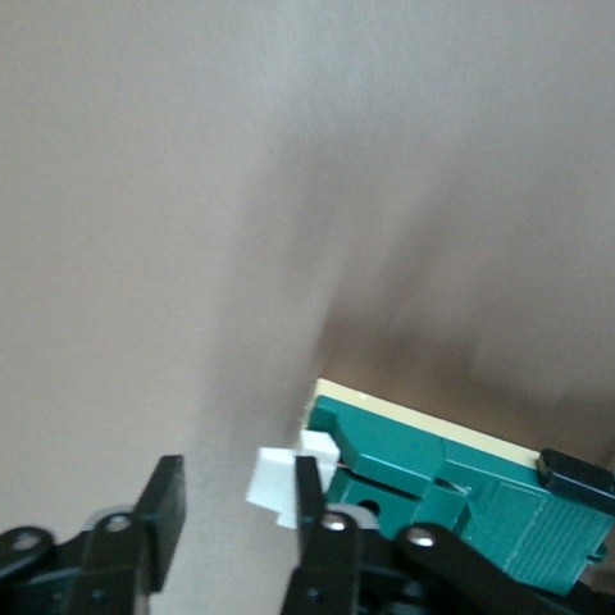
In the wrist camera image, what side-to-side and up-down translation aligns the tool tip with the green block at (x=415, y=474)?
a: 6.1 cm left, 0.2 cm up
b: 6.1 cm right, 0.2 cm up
b: 6.1 cm right, 0.2 cm up
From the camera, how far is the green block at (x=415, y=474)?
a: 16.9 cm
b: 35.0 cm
a: 16.9 cm
